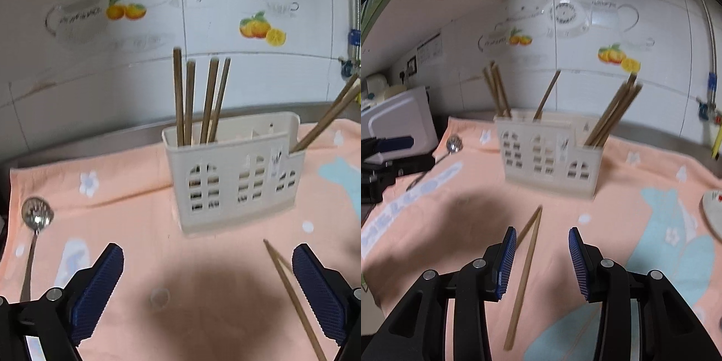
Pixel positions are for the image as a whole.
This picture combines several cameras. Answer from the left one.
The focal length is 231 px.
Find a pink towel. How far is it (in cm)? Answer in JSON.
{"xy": [138, 211], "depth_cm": 37.0}
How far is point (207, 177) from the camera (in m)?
0.27
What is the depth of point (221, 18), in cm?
32.2
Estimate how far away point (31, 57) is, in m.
0.26
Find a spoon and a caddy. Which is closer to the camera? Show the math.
Spoon: pixel (36, 220), depth ≈ 32.9 cm
Caddy: pixel (233, 172), depth ≈ 27.6 cm
Depths: 27.6 < 32.9
Answer: caddy
